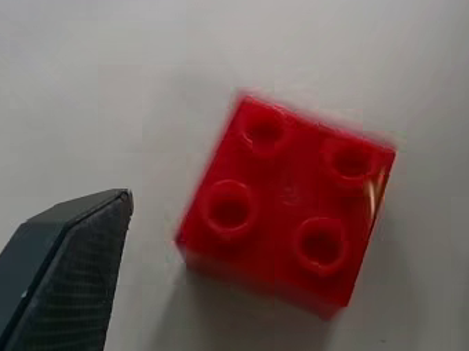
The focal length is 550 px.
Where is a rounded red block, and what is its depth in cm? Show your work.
Location: (279, 219)
Opposite edges: (204, 175), (369, 235)
Apparent size = √((369 - 204)² + (235 - 175)²) = 176 px
True size ≈ 3.2 cm
Depth = focal length · true size / apparent size = 550 · 3.2 / 176 = 10.0 cm
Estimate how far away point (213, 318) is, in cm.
11.4
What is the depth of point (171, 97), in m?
0.134
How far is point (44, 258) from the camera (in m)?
0.069
